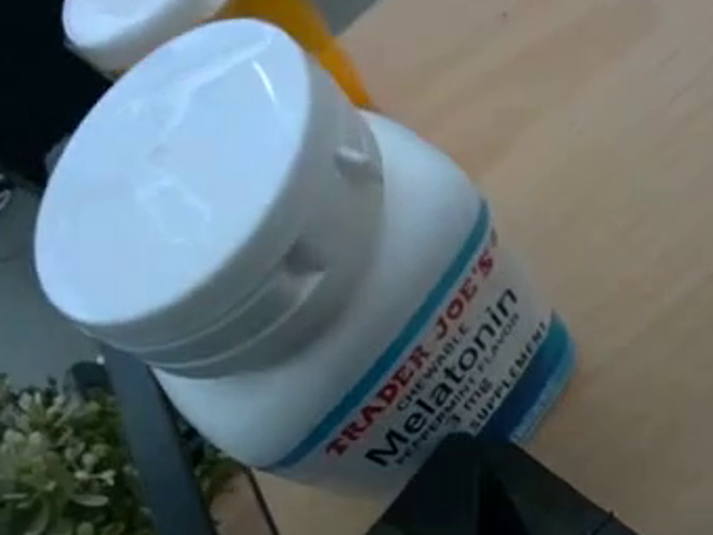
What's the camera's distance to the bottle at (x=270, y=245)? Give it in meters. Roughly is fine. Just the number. 0.06
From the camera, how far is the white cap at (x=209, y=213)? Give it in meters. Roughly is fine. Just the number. 0.07
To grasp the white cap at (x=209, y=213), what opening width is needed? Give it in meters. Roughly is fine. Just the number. 0.04
